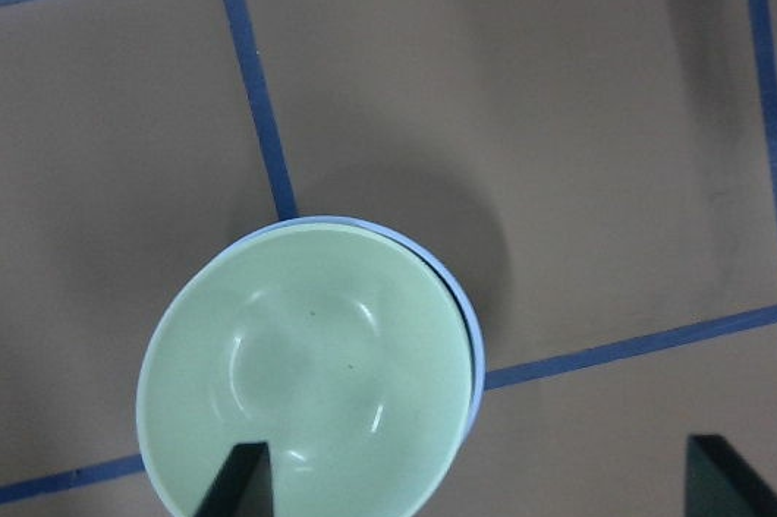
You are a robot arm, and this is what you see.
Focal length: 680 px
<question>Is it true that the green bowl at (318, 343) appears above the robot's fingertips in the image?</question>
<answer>Yes.</answer>
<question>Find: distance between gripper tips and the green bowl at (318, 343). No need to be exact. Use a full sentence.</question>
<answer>The green bowl at (318, 343) sits 8 inches from the gripper's fingertips.</answer>
